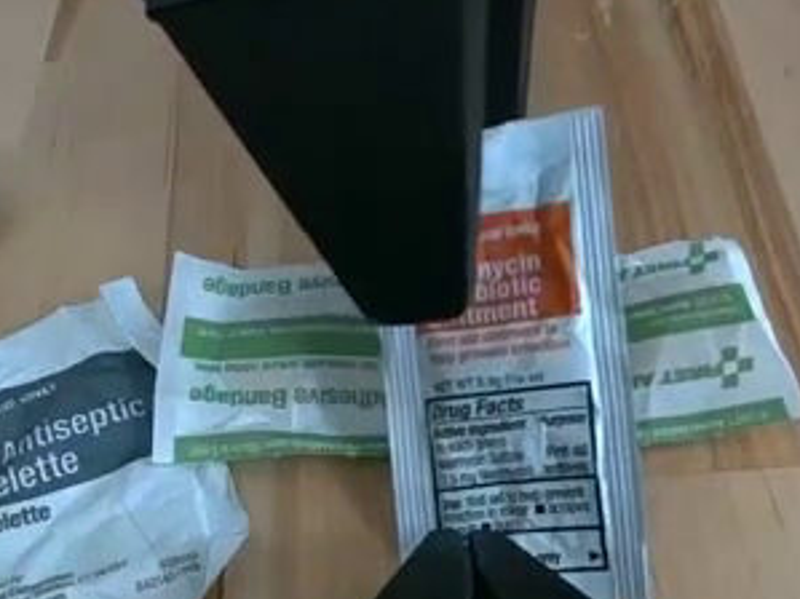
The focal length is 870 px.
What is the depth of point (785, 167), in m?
0.137
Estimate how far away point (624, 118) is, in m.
0.144
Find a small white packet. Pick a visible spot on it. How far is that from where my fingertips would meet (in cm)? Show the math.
Where the fingertips would meet: at (477, 559), depth ≈ 10.9 cm
Small white packet: at (266, 373), depth ≈ 12.2 cm
Forward = object depth − fingertip depth = 12.2 − 10.9 = 1.3 cm
Right of the fingertips ≈ -2.8 cm
Down from the fingertips ≈ -2.4 cm
Straight-line distance = √(forward² + right² + down²) = √(1.3² + (-2.8)² + (-2.4)²) = 3.9 cm
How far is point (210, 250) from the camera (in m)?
0.137
